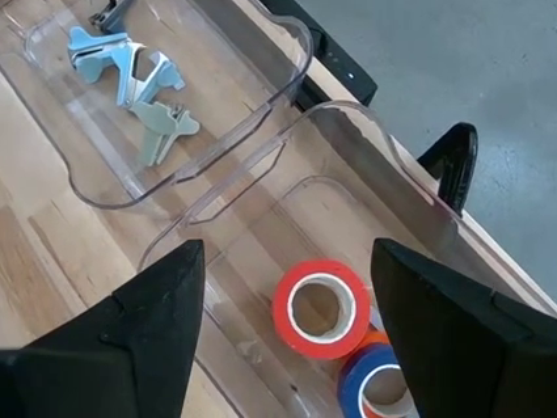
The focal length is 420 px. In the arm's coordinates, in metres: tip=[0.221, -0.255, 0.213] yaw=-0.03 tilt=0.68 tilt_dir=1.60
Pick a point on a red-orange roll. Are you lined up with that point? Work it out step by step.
Red-orange roll: pixel (321, 307)
Going straight down, the gripper lands at: (283, 295)
Error right in the picture: about 0.029 m
Error up in the picture: about -0.006 m
Picture right, in the arm's axes = (cos(yaw), sin(yaw)) = (cos(-0.03), sin(-0.03)) = (1.000, -0.030)
Picture up, in the arm's axes = (-sin(yaw), cos(yaw)) = (0.030, 1.000)
Move = error right * picture right + error up * picture up = 0.029 * (1.000, -0.030) + (-0.006) * (0.030, 1.000) = (0.029, -0.007) m
Target = tip + move = (0.221, -0.255) + (0.029, -0.007) = (0.250, -0.262) m
Distance to move = sqrt(0.029^2 + (-0.007)^2) = 0.030 m
Lined up (within 0.02 m)? 0.030 >= 0.02, so no
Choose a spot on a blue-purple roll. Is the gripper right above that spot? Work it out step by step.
Blue-purple roll: pixel (384, 385)
Going straight down, the gripper lands at: (283, 295)
Error right in the picture: about 0.069 m
Error up in the picture: about -0.058 m
Picture right, in the arm's axes = (cos(yaw), sin(yaw)) = (cos(-0.03), sin(-0.03)) = (1.000, -0.030)
Picture up, in the arm's axes = (-sin(yaw), cos(yaw)) = (0.030, 1.000)
Move = error right * picture right + error up * picture up = 0.069 * (1.000, -0.030) + (-0.058) * (0.030, 1.000) = (0.067, -0.060) m
Target = tip + move = (0.221, -0.255) + (0.067, -0.060) = (0.288, -0.315) m
Distance to move = sqrt(0.067^2 + (-0.060)^2) = 0.090 m
Lined up (within 0.02 m)? 0.090 >= 0.02, so no
